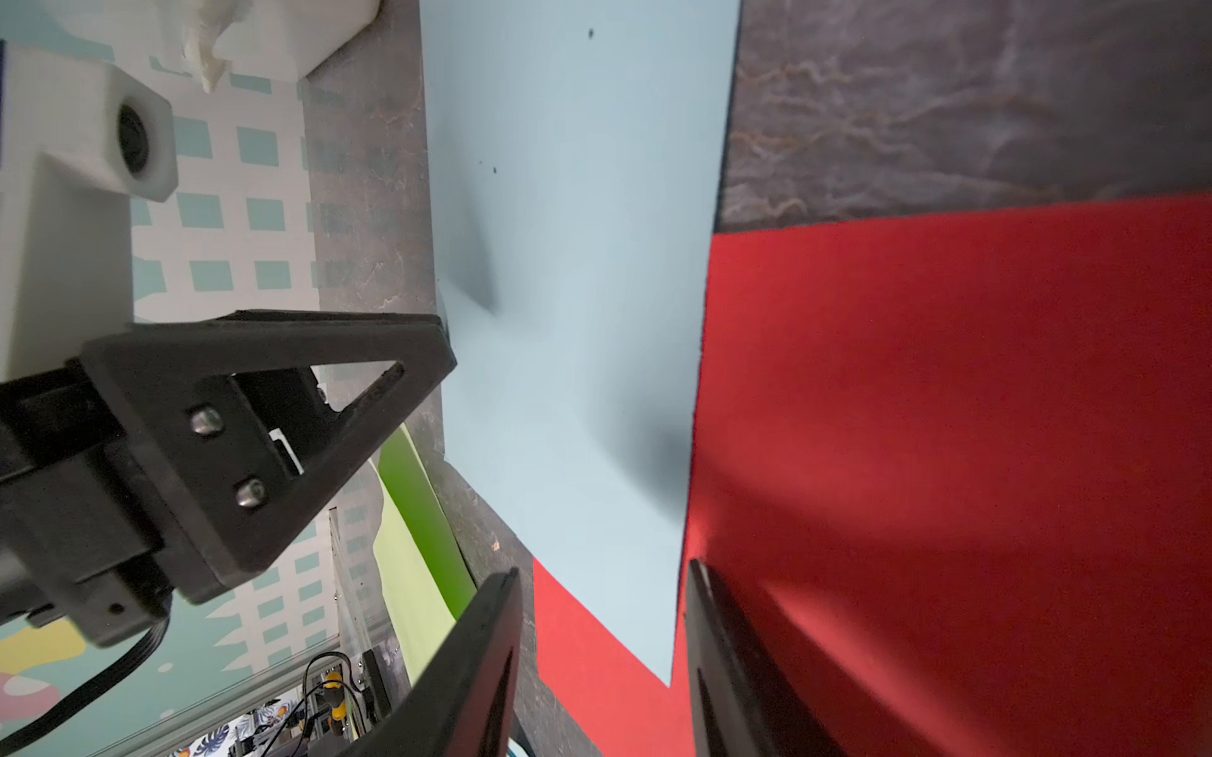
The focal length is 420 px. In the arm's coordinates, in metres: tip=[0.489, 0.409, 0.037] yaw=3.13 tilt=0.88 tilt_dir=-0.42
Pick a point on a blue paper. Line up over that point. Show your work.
Blue paper: pixel (578, 96)
Spot straight below the gripper: (659, 569)
Error right in the image ≈ -0.026 m
Error up in the image ≈ 0.112 m
Image right, in the arm's axes = (cos(yaw), sin(yaw)) = (cos(3.13), sin(3.13)) = (-1.000, 0.012)
Image up, in the arm's axes = (-sin(yaw), cos(yaw)) = (-0.012, -1.000)
Move = error right · image right + error up · image up = -0.026 · (-1.000, 0.012) + 0.112 · (-0.012, -1.000) = (0.025, -0.112) m
Goal = tip + move = (0.489, 0.409) + (0.025, -0.112) = (0.514, 0.297) m
Distance to move = √(0.025² + (-0.112)²) = 0.115 m
Lined up already (within 0.02 m)? 0.115 ≥ 0.02, so no
